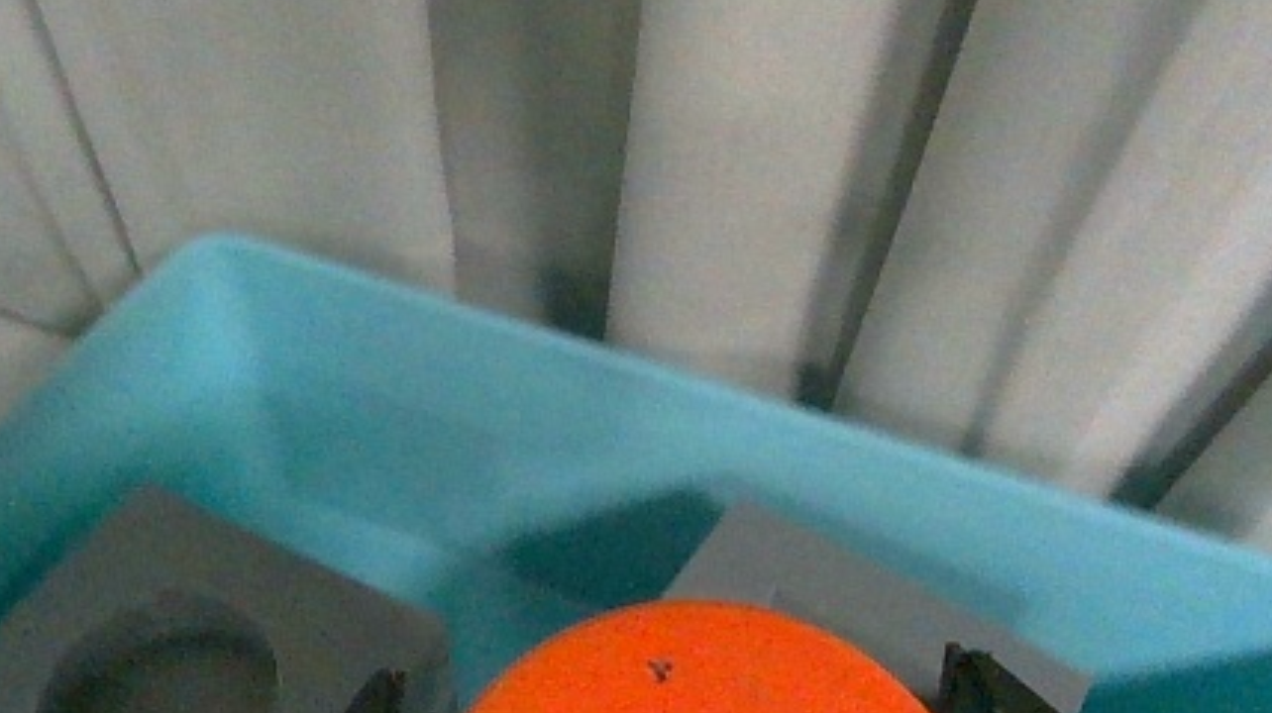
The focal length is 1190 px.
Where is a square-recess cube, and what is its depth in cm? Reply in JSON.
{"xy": [830, 577], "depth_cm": 27.6}
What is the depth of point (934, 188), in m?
0.253
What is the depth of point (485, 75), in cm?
30.1
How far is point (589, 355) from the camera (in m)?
0.306
